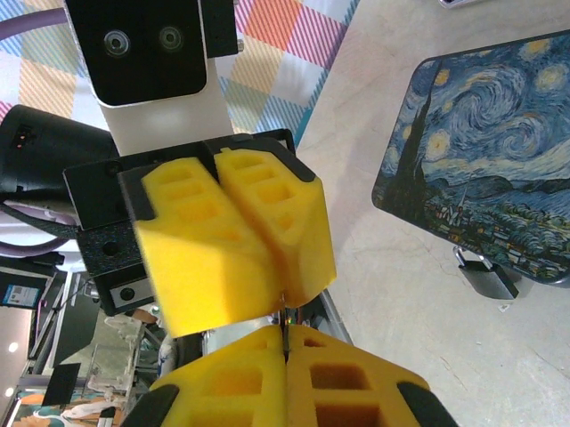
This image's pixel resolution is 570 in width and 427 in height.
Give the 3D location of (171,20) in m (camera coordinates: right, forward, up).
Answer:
(-0.038, 0.120, 0.067)

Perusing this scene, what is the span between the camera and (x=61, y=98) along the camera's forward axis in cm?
64.4

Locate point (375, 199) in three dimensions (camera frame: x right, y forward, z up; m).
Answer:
(0.083, 0.308, 0.013)

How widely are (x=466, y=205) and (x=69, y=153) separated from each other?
23.4 centimetres

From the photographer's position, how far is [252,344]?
3.12 inches

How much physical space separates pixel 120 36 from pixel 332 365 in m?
0.12

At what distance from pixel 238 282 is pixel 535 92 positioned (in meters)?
0.20

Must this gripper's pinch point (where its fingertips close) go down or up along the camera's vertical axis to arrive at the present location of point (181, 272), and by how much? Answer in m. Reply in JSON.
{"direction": "up", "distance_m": 0.021}

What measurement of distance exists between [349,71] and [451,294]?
410 millimetres

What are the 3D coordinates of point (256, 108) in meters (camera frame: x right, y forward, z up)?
(-0.050, 0.733, 0.222)

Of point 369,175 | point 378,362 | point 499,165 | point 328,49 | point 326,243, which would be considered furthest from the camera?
point 328,49

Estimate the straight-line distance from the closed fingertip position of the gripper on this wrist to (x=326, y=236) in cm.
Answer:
3.2

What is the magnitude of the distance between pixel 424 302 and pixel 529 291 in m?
0.10

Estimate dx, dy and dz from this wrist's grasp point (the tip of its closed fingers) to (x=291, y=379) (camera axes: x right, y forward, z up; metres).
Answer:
(0.001, -0.028, 0.004)

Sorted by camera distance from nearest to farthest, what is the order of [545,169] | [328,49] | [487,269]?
[545,169], [487,269], [328,49]

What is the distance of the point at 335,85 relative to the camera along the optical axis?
0.61 m

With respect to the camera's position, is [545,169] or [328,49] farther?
[328,49]

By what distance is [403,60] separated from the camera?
441 mm

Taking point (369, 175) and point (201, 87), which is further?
point (369, 175)

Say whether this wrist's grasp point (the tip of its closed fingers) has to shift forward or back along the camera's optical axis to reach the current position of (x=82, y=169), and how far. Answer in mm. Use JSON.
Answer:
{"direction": "forward", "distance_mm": 33}

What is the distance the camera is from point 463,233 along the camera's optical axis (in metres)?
0.22

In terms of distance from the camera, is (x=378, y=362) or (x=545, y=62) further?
(x=545, y=62)

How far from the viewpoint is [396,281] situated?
367 mm

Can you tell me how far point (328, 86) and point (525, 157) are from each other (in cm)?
49.7

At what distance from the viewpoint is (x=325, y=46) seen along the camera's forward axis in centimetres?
69.8

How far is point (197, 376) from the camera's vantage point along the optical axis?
0.07m

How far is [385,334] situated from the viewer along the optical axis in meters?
0.36
